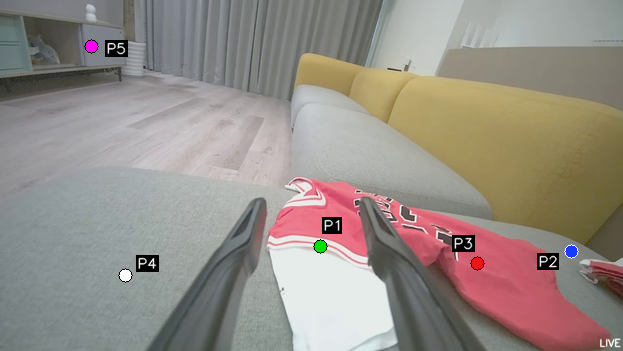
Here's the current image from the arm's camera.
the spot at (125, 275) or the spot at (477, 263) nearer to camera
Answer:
spot at (125, 275)
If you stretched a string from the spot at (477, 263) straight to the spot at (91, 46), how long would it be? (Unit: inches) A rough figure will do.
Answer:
106
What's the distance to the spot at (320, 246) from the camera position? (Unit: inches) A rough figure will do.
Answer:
10
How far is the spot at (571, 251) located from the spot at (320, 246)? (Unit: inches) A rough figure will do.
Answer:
23
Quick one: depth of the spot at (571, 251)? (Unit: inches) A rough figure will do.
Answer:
19
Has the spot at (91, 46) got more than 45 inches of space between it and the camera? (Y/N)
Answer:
Y
